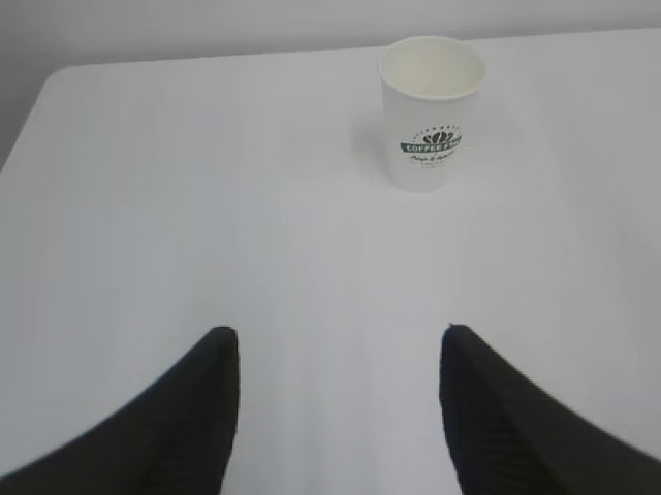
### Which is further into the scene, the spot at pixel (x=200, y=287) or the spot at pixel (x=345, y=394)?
spot at pixel (x=200, y=287)

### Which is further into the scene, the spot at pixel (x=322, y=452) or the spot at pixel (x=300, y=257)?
spot at pixel (x=300, y=257)

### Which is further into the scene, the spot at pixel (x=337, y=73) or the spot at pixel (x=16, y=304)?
spot at pixel (x=337, y=73)

